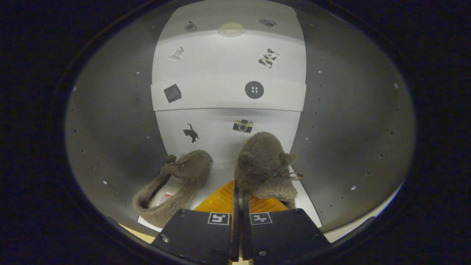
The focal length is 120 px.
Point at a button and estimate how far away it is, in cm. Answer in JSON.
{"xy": [254, 89], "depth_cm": 21.9}
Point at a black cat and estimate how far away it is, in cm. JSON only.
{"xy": [190, 132], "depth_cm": 26.0}
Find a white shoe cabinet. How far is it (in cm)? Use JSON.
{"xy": [228, 74], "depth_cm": 20.1}
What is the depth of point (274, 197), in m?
0.100
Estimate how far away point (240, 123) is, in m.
0.255
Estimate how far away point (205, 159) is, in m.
0.258
